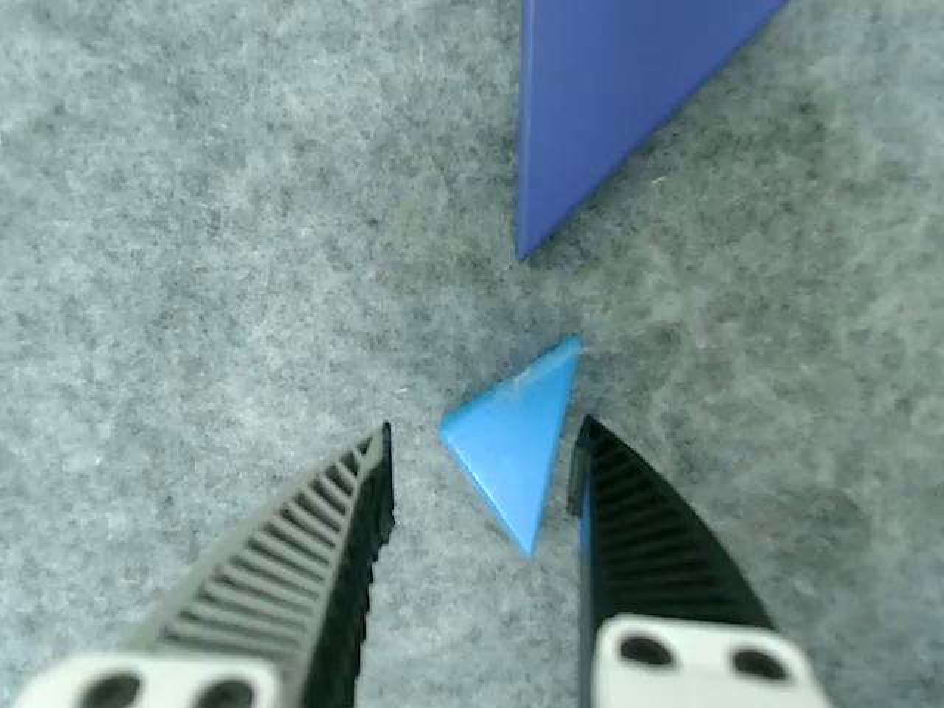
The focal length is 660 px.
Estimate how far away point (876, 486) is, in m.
0.148
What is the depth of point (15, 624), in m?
0.156
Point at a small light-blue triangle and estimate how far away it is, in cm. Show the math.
Pixel: (514, 443)
Endpoints: (445, 420), (558, 448)
Span in the image = √((558 - 445)² + (448 - 420)²) = 116 px
True span ≈ 2.4 cm
Depth = focal length × true span / span in the image = 660 × 2.4 / 116 = 13.7 cm
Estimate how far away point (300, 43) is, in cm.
12.9
